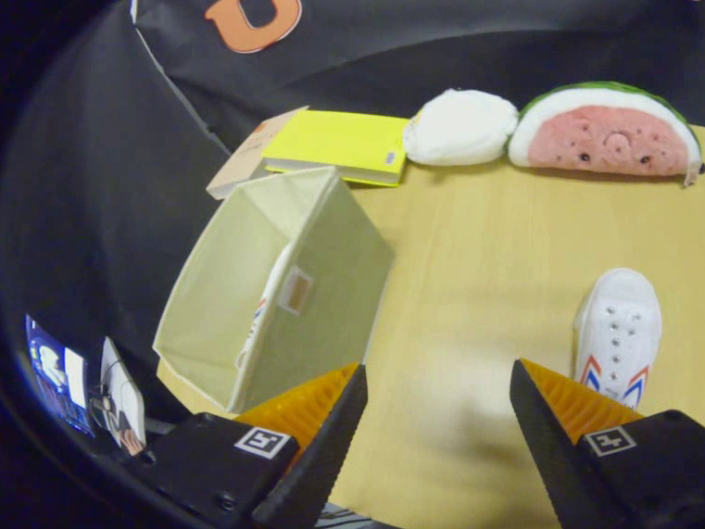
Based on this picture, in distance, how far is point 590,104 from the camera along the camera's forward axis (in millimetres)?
213

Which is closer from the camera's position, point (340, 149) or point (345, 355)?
point (345, 355)

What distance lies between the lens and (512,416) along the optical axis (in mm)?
208

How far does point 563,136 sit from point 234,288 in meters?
0.510

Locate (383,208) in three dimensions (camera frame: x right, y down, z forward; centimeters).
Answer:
(4.5, -9.5, 43.8)

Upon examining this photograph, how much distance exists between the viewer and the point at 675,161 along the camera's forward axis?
17.6 centimetres

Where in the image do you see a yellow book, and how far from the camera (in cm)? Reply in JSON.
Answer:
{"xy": [339, 145], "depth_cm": 48.8}

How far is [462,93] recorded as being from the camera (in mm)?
352

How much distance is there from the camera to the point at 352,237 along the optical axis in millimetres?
305

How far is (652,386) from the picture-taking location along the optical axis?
0.463ft

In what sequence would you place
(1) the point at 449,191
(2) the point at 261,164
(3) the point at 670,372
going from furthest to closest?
(2) the point at 261,164, (1) the point at 449,191, (3) the point at 670,372

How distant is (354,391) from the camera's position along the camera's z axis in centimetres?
12.7

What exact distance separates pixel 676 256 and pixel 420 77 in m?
0.593

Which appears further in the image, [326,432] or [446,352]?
[446,352]

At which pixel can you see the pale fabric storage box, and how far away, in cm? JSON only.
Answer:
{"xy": [321, 281], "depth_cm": 27.2}

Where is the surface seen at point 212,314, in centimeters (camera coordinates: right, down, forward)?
(-21.1, 8.3, 39.8)

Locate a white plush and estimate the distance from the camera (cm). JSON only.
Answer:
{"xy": [462, 128], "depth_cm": 34.8}

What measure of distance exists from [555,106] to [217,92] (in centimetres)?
90.6

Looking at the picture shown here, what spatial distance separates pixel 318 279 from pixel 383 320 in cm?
10.8

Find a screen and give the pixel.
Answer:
(56, 373)

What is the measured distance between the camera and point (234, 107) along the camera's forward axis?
29.47 inches

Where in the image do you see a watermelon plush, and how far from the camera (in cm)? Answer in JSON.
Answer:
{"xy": [602, 132], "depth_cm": 22.3}

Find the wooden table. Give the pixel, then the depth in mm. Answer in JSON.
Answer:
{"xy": [487, 253], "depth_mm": 316}
